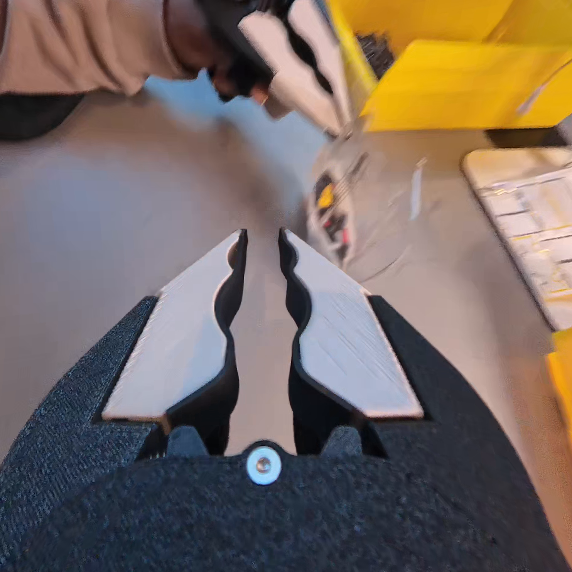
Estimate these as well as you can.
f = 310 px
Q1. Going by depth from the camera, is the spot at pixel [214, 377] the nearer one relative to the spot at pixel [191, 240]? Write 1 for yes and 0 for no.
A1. 1

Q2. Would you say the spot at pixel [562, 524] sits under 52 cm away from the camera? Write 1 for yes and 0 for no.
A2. 1

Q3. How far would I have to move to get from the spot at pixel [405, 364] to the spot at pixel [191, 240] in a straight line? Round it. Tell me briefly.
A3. About 22 cm apart.

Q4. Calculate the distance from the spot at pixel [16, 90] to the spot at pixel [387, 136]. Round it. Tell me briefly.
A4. Close to 37 cm.

